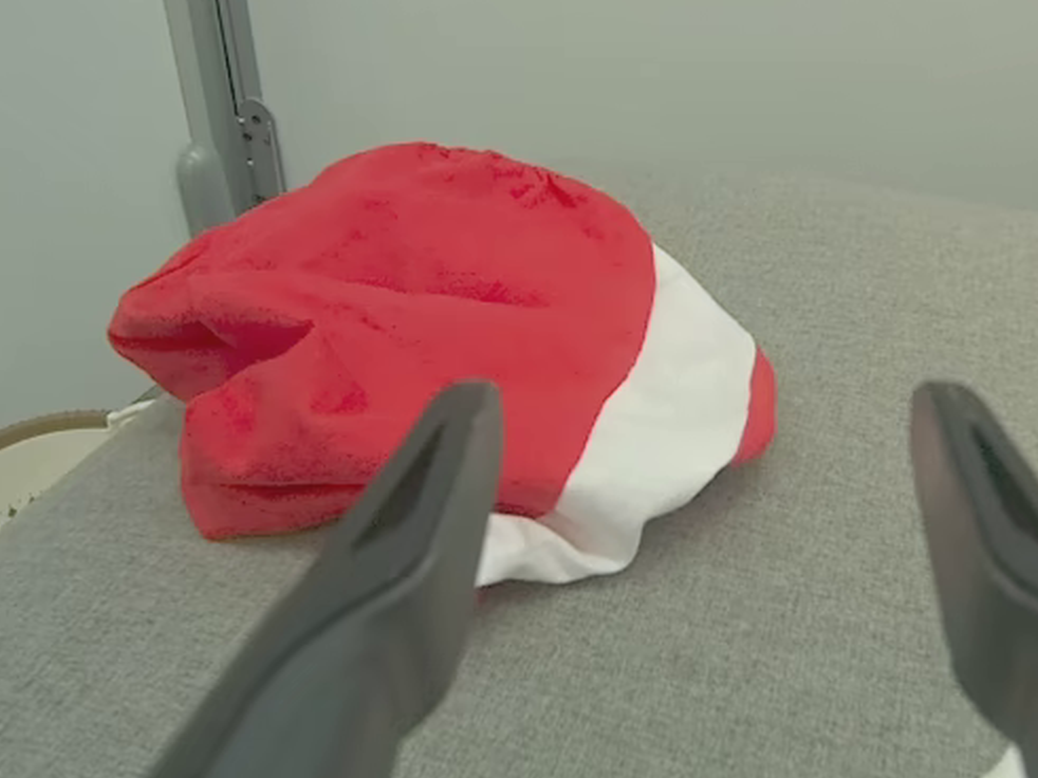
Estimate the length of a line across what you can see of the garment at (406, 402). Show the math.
Actual size ≈ 18.2 cm
Opposite edges: (192, 517), (676, 260)
Size in pixels = √((676 - 192)² + (517 - 260)²) = 548 px
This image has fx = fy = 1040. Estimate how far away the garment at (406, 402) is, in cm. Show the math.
Distance = focal length · actual size / size in pixels = 1040 · 18.2 / 548 = 34.5 cm
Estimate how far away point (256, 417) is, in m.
0.266
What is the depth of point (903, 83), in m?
0.760
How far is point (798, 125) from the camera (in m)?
0.797
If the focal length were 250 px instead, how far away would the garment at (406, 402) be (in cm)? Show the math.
Distance = focal length · actual size / size in pixels = 250 · 18.2 / 548 = 8.3 cm
